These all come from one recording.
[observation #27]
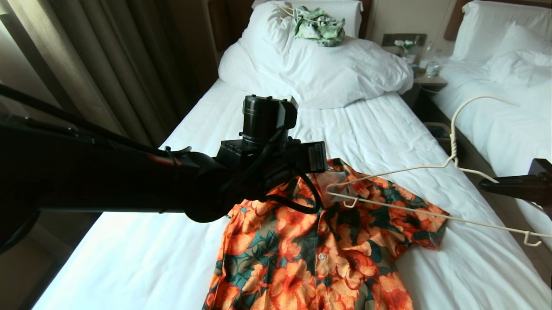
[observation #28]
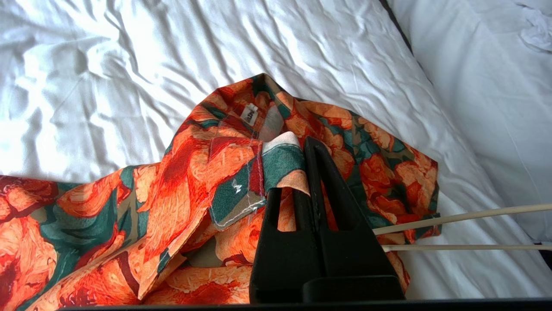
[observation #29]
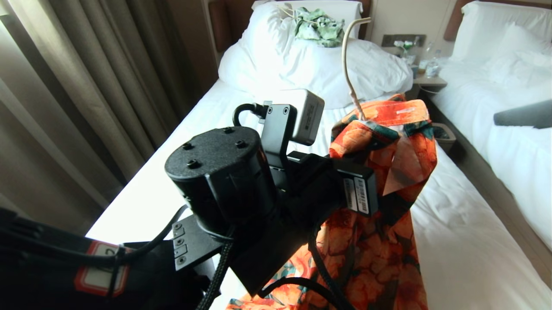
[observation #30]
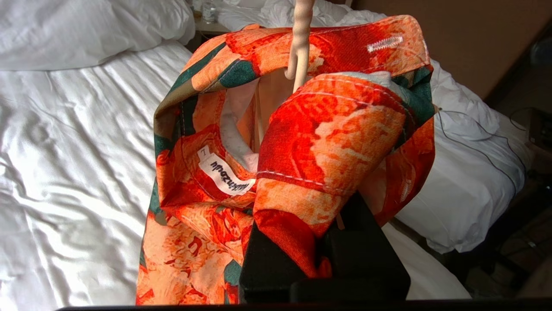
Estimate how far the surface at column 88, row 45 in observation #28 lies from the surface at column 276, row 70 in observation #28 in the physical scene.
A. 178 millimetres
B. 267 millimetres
B

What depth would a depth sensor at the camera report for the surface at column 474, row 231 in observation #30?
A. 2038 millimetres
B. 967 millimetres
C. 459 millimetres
B

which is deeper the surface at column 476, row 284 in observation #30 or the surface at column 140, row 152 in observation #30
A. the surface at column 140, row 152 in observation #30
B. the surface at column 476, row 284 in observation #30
B

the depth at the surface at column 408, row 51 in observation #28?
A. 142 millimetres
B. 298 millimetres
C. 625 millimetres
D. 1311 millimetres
C

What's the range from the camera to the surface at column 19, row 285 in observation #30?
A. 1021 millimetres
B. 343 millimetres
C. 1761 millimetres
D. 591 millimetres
B

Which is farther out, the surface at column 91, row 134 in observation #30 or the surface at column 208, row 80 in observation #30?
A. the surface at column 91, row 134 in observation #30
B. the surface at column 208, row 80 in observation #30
A

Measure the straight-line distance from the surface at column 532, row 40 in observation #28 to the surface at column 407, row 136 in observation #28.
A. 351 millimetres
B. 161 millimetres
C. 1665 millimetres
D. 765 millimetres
D

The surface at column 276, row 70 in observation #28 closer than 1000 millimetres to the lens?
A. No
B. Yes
B

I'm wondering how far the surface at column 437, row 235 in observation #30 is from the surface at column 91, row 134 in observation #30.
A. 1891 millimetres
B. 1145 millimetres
B

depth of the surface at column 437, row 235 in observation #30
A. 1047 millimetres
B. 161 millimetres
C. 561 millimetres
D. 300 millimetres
A

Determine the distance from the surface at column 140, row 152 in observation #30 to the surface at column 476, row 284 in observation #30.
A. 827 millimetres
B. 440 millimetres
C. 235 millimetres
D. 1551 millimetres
D

